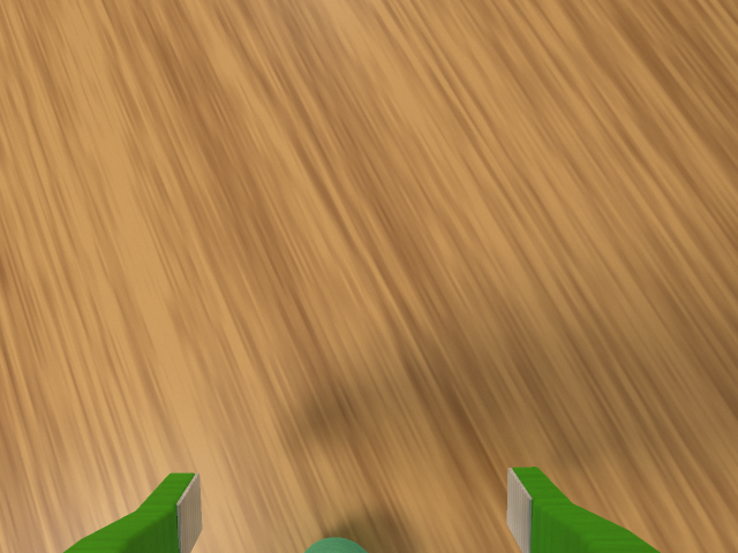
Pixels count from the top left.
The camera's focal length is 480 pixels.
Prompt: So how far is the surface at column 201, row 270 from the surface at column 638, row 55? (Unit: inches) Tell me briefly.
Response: About 8.8 inches, straight-line.

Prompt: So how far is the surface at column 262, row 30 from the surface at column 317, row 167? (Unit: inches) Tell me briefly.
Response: About 3.3 inches, straight-line.

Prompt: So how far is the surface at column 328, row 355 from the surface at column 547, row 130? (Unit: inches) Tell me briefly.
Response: About 5.5 inches, straight-line.

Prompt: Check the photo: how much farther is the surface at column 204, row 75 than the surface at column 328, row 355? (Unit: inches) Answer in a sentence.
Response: The surface at column 204, row 75 is 1.3 inches farther back.

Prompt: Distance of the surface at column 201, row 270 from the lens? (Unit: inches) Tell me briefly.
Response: Roughly 8.8 inches.

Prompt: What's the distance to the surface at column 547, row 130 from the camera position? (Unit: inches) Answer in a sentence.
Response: It's 8.5 inches away.

